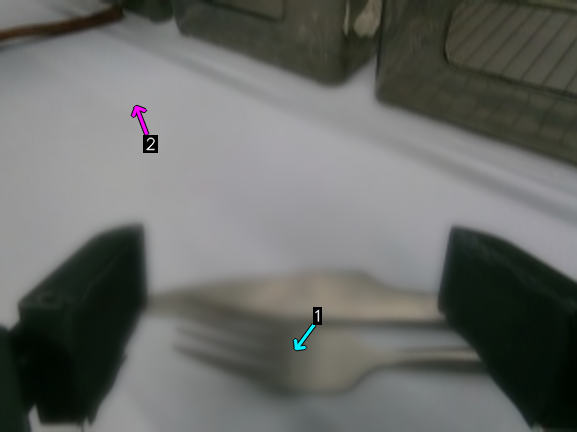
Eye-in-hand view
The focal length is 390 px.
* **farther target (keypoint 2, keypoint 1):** Keypoint 2.
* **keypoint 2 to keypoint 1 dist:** 7.1 inches.
